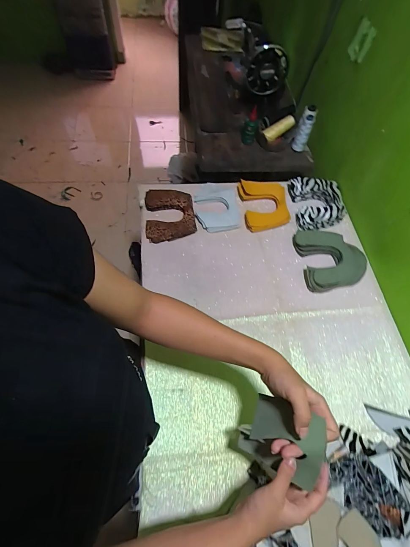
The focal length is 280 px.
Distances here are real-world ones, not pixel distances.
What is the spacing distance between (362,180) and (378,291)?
313 millimetres

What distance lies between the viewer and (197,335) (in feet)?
1.29

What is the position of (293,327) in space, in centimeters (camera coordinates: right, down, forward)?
(20.8, 12.6, 64.7)

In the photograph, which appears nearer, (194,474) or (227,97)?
(194,474)

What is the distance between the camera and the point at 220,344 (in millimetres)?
391

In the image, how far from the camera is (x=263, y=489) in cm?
35.7

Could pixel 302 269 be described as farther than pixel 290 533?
Yes

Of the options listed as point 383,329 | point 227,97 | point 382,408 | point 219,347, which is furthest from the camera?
point 227,97

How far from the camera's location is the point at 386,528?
45.0 centimetres

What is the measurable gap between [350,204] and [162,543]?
85.8 cm

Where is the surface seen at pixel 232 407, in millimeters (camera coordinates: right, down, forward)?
(55, 268, 552)

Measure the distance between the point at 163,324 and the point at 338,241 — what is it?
1.848 feet

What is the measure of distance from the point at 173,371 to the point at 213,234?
371mm

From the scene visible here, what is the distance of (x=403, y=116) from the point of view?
2.102ft

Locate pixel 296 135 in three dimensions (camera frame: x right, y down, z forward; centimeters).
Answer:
(30.5, -45.8, 91.4)

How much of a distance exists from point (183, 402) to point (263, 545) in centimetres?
25.1

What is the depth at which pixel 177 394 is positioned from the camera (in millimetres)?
563

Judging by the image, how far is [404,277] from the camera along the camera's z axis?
0.65 metres

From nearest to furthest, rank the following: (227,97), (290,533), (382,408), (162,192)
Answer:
(290,533), (382,408), (162,192), (227,97)

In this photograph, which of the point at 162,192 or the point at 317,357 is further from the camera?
the point at 162,192

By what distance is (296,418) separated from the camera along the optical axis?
1.057 ft

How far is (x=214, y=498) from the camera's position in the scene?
1.601 feet

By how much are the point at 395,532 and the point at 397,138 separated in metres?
0.79
